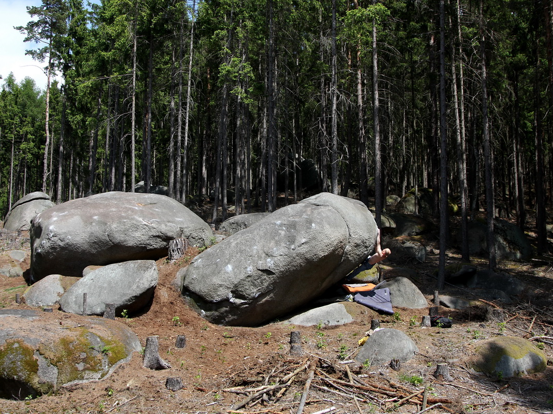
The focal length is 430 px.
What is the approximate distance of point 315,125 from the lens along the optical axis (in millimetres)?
18506

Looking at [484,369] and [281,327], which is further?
[281,327]

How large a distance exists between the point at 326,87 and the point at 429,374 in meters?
15.0

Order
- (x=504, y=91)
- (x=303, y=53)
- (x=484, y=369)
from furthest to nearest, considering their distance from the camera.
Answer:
1. (x=303, y=53)
2. (x=504, y=91)
3. (x=484, y=369)

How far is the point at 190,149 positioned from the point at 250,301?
23.5 metres

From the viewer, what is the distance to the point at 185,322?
9033 millimetres

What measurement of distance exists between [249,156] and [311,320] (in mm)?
13360

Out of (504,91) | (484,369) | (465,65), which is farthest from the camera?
(504,91)

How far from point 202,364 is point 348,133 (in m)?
19.2

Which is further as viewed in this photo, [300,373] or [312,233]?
[312,233]

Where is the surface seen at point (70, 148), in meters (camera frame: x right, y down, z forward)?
(-17.29, -4.94, 35.72)

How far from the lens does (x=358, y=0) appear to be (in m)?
20.1

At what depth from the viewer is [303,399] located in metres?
5.53

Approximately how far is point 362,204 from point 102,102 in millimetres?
25115

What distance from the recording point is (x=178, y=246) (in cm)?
1076

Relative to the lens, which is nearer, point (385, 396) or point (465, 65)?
point (385, 396)

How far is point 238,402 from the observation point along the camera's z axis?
5647 mm

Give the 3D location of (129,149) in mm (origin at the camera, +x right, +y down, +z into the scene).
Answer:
(-11222, -4362, 32500)

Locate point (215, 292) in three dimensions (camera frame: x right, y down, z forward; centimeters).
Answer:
(-129, 181, 908)

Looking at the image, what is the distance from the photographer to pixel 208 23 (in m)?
21.4

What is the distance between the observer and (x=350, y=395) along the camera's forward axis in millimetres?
5838

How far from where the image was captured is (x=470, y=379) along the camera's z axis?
6801 millimetres

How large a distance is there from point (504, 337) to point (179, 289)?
656cm
